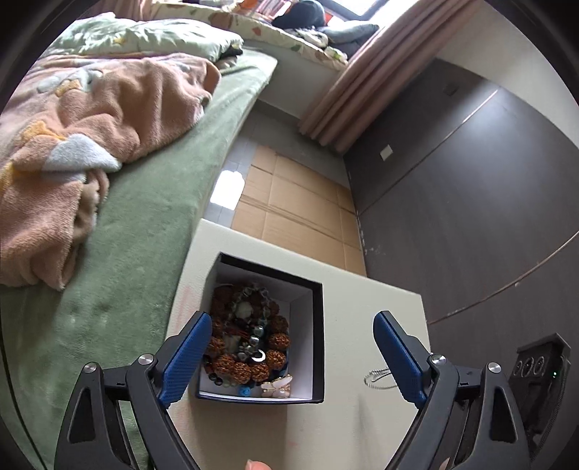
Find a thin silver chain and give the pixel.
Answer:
[376,378]

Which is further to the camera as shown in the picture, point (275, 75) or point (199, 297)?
point (275, 75)

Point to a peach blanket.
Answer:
(91, 127)

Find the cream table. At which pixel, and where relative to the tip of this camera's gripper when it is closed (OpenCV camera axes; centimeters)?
(362,289), offset (11.0, 2.4, 20.0)

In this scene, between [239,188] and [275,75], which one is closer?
[239,188]

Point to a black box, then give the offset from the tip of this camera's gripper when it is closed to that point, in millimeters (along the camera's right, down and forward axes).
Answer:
(317, 336), offset (24, 42, 59)

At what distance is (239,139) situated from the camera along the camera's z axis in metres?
1.11

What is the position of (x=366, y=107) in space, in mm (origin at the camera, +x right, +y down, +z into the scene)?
(510, -987, 1230)

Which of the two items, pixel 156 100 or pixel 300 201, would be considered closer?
pixel 156 100

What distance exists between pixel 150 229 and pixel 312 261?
0.21 meters

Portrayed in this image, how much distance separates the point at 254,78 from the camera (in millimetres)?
610

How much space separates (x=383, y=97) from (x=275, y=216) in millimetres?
1124

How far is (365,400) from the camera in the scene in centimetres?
23.2

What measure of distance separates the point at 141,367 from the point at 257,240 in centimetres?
22.2

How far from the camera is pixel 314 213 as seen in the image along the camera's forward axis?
110.1cm

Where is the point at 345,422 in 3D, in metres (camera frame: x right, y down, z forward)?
(0.064, 0.204, 0.204)

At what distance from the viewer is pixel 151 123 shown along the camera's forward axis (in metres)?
0.23

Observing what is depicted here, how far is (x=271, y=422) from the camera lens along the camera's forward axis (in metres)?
0.17

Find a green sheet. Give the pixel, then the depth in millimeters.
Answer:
[145, 217], 207 millimeters

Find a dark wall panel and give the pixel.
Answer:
(470, 199)

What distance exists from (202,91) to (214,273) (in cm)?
37.8

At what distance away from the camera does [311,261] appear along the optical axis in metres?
0.30

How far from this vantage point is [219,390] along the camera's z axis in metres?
0.16
